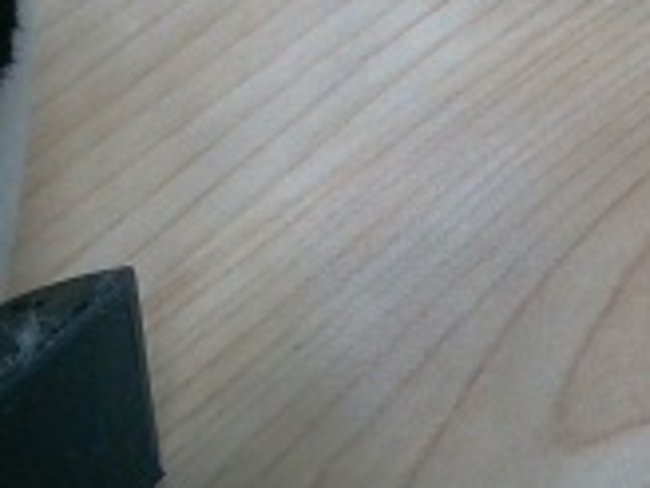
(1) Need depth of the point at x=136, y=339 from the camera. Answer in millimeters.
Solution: Approximately 83 mm.
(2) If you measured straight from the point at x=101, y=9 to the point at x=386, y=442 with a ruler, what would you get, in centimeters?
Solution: About 7.6 cm apart.
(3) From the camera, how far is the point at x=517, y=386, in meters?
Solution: Close to 0.095 m.
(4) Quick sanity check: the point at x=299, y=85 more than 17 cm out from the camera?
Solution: No.
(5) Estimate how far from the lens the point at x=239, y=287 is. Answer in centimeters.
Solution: It's 10.7 cm away.
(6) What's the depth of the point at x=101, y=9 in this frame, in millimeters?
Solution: Roughly 131 mm.
